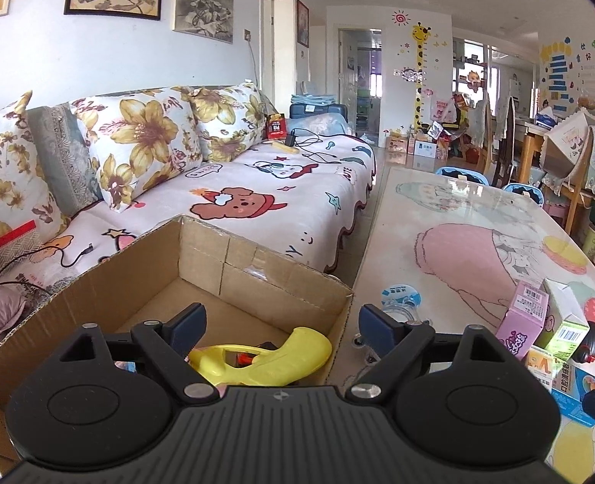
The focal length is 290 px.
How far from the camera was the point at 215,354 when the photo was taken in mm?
208

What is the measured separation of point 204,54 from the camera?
1220 millimetres

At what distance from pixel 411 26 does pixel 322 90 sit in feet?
5.31

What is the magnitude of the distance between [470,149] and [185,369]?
4145mm

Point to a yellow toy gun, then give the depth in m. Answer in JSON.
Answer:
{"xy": [269, 358], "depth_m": 0.188}

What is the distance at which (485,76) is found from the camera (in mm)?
3195

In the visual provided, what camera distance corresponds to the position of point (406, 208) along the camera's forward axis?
554 millimetres

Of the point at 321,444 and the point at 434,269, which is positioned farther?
the point at 434,269

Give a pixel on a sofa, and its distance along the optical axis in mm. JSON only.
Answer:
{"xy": [261, 187], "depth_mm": 926}

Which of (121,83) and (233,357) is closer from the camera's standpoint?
(233,357)

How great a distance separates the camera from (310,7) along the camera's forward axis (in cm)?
250.8

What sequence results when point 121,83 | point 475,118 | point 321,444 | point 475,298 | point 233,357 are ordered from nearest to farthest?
point 321,444, point 233,357, point 475,298, point 121,83, point 475,118

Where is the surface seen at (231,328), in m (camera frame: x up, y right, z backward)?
(-0.090, -0.068, -0.281)

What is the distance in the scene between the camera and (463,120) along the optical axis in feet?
9.94

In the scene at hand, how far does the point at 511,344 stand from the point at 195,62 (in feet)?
5.21

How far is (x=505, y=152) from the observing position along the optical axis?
5.217ft

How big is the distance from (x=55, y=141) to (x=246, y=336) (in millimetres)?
789

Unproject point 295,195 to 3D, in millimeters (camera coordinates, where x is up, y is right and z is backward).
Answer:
(135, -5, -820)

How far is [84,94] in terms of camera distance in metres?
0.69

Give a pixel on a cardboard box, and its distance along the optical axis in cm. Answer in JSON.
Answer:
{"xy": [108, 278], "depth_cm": 20.5}
